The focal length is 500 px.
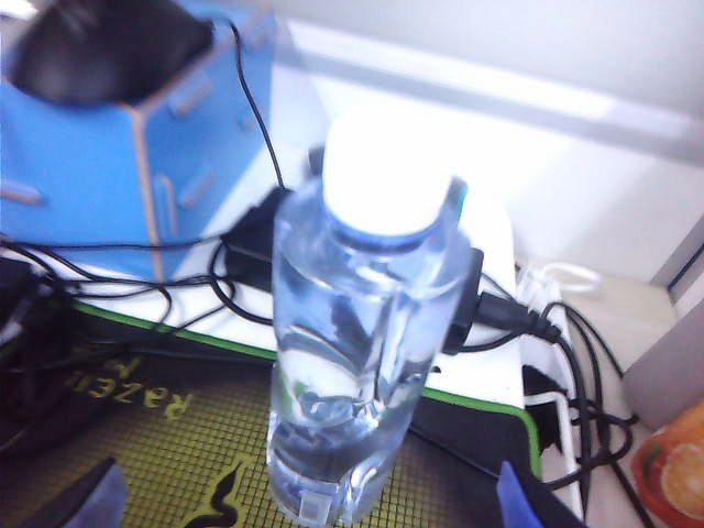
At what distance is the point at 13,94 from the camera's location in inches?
9.78

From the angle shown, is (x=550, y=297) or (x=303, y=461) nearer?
(x=303, y=461)

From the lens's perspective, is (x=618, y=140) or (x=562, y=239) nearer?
(x=618, y=140)

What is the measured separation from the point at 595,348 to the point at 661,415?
0.257ft

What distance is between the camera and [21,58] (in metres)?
0.24

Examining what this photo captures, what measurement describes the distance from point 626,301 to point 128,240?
1.369ft

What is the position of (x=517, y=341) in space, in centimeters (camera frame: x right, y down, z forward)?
(10.3, 5.1, 32.4)

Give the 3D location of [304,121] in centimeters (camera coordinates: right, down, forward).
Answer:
(-5.0, -13.0, 46.2)

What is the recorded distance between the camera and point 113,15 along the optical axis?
26.7 cm

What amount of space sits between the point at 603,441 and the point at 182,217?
1.033ft

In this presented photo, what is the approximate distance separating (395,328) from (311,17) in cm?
36.4

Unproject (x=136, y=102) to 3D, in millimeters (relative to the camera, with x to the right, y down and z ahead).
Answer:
(-111, -80, 253)

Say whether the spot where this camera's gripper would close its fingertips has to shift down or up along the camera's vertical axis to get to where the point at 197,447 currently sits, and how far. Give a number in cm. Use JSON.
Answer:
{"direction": "down", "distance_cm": 5.3}

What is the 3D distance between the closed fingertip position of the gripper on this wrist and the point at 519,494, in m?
0.04

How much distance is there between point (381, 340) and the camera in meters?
0.14

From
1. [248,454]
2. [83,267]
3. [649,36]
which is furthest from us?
[649,36]

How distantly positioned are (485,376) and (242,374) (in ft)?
0.47

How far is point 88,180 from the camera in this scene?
27.4cm

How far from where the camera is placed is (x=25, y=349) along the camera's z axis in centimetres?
26.3

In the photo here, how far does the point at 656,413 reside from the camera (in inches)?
13.69

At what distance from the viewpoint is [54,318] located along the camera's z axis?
0.28 metres

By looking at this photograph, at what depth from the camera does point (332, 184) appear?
0.13m

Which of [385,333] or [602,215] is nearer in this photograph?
[385,333]

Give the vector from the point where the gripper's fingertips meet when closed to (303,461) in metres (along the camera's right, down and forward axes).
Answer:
(-0.011, 0.036, 0.089)

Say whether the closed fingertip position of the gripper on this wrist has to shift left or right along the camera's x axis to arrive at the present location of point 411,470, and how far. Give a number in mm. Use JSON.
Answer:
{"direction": "right", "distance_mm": 36}

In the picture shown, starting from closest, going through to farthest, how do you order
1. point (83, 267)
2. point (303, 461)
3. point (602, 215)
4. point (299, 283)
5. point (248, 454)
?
point (299, 283) → point (303, 461) → point (248, 454) → point (83, 267) → point (602, 215)

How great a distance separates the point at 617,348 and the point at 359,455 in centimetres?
32.0
